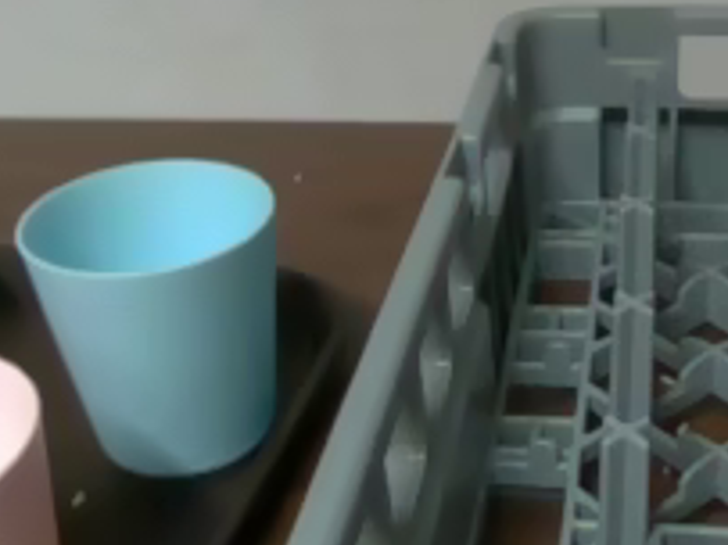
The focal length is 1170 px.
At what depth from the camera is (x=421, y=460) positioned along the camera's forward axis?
10.84 inches

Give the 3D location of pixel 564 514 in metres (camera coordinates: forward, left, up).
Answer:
(0.334, -0.059, -0.070)

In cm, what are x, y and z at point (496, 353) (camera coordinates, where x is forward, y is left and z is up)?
(37.8, -4.4, -2.6)

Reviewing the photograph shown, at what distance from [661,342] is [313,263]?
16.8 cm

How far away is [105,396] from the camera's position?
0.369 metres

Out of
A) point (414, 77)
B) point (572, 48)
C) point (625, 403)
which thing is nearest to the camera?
point (625, 403)

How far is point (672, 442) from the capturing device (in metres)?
0.356

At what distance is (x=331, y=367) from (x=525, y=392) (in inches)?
2.97

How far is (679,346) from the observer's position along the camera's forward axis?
403mm

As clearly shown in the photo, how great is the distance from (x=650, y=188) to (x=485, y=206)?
0.086 m

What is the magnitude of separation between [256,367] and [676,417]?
0.454 feet

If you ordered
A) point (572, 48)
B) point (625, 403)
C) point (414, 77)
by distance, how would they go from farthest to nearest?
point (414, 77) → point (572, 48) → point (625, 403)

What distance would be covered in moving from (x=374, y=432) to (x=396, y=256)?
274mm

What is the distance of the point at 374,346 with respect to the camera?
0.871 ft

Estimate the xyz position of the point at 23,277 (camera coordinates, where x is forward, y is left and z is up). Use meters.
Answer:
(0.517, 0.142, -0.002)

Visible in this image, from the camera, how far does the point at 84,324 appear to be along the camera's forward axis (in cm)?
35.0

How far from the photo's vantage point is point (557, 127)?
0.485 meters

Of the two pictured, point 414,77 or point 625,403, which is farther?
point 414,77

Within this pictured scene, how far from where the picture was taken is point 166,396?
1.191 ft

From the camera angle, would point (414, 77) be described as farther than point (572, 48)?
Yes

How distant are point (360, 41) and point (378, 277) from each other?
0.179 m

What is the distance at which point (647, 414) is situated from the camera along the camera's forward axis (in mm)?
353
